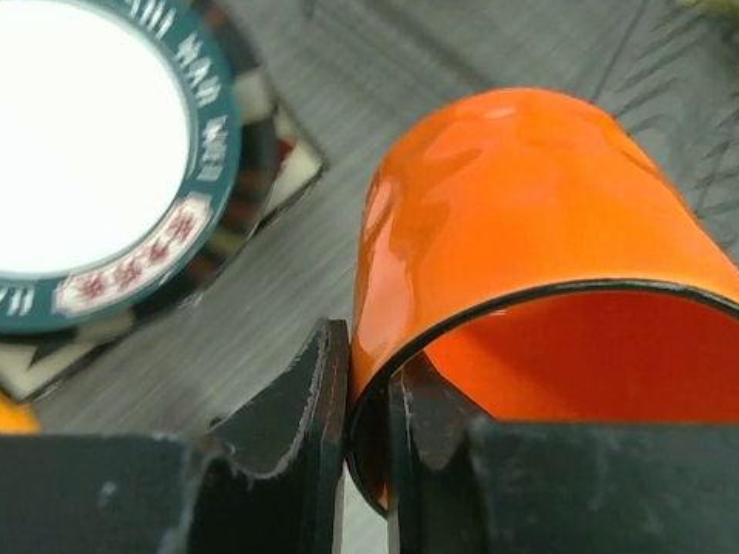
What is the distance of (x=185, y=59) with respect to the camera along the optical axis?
0.32 m

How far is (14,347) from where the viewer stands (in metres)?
0.30

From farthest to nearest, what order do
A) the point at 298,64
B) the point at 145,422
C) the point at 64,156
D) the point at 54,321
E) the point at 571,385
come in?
the point at 298,64, the point at 145,422, the point at 64,156, the point at 54,321, the point at 571,385

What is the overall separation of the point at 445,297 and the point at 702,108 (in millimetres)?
464

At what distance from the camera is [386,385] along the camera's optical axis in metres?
0.10

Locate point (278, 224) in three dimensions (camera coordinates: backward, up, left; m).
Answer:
(-0.363, 0.032, 0.054)

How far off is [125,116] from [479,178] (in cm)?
25.6

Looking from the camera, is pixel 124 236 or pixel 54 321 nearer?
pixel 54 321

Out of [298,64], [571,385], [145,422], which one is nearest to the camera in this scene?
[571,385]

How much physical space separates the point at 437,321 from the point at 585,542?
0.07 meters

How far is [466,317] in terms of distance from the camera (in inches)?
3.79

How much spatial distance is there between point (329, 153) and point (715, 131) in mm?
313

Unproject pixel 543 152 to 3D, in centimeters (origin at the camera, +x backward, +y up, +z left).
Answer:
(-12.4, 2.6, -3.6)

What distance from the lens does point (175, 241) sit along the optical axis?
30.9 cm

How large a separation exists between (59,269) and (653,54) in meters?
0.44

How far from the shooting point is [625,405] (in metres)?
0.15

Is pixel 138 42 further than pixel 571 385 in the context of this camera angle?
Yes

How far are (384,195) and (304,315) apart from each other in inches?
8.94

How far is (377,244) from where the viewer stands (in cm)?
13.1

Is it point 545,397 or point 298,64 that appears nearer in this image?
point 545,397

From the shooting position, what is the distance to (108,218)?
31.0 centimetres

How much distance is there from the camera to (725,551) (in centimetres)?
3.1

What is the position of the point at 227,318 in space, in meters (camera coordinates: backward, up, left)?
(-0.349, -0.024, 0.081)
